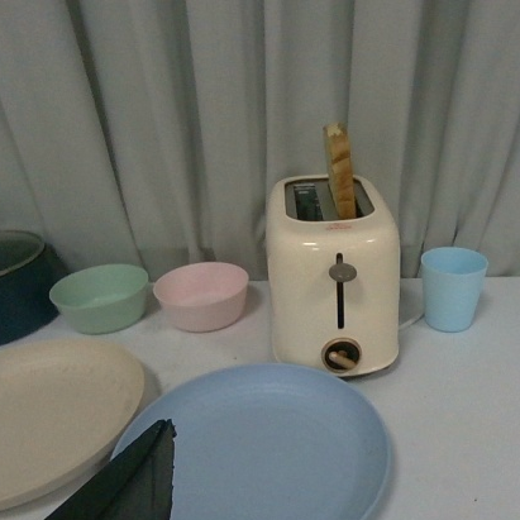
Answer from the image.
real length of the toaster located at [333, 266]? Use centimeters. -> 18
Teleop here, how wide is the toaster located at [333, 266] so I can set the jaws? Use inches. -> 5
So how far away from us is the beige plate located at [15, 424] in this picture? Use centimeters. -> 47
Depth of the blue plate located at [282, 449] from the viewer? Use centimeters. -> 44
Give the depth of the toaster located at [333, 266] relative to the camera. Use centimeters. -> 44
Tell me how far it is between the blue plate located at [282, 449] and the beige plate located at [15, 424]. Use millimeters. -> 258
